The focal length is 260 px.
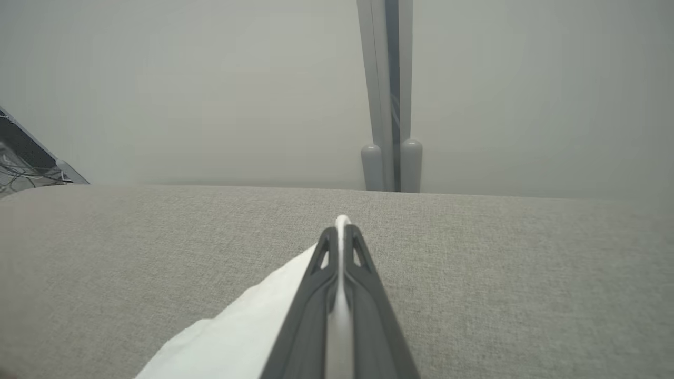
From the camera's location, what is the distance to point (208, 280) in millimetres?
182

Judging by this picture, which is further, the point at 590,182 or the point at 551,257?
the point at 590,182

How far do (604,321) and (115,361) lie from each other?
0.873 ft

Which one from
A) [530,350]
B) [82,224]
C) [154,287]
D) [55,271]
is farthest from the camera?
[82,224]

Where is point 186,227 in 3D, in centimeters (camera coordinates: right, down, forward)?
(-13.8, 1.5, 23.6)

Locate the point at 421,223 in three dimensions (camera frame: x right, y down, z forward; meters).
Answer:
(0.060, 0.009, 0.186)

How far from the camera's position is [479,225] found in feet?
0.572

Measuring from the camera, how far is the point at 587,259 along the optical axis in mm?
140

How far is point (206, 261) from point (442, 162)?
379 millimetres

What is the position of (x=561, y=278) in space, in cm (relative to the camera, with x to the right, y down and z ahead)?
(12.0, 3.6, 13.5)

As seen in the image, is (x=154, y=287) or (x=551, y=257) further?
(x=154, y=287)

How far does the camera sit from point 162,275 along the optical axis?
196 millimetres

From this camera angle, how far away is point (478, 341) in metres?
0.122

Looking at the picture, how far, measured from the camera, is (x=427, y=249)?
16.6 cm

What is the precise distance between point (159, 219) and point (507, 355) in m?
0.294

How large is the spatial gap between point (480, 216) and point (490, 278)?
0.053m

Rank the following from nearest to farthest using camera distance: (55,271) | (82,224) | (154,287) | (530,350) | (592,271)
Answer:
(530,350) < (592,271) < (154,287) < (55,271) < (82,224)

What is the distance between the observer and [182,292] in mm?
179

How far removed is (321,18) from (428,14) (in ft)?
0.423

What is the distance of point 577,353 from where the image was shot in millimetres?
110

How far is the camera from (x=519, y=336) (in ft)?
0.393

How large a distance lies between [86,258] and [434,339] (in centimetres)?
30.1

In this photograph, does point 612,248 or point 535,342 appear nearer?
point 535,342
